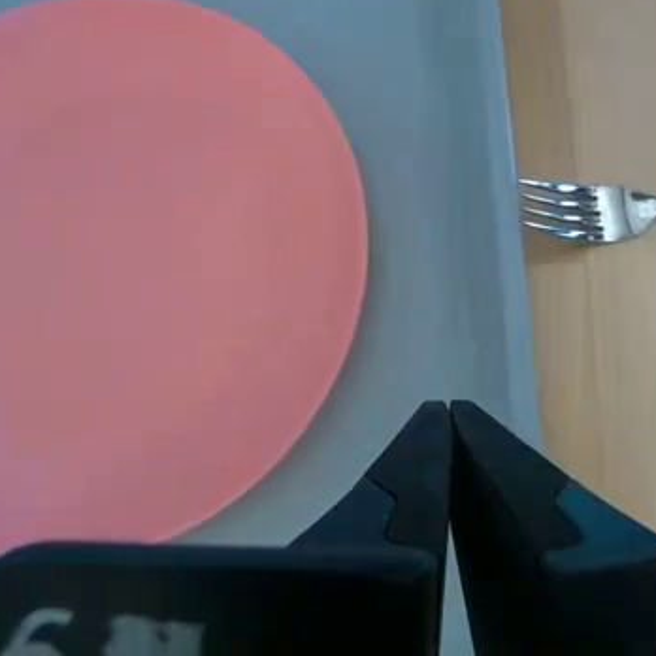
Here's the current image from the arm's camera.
### What side-to-side motion aligns the claw with the fork? (in cm) Answer in JSON. Use signs: + is right.
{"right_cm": 7.9}

### Where is the large grey rectangular plastic tray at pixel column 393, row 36 left-right relative to the gripper fingers, and how far? (in cm) Answer in JSON. Use signs: + is right.
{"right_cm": -0.9}

### Relative to the claw's center line in the wrist camera, how far up or down is the large grey rectangular plastic tray? (in cm) Answer in JSON. Count up as positive.
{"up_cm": 8.4}

### How far past the fingertips, in the pointing direction, is the fork? (in cm) Answer in JSON.
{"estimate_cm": 16.9}

### After a 48 centimetres push forward along its pointing axis, is the end effector still shy of the large grey rectangular plastic tray? Answer in JSON.
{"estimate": false}

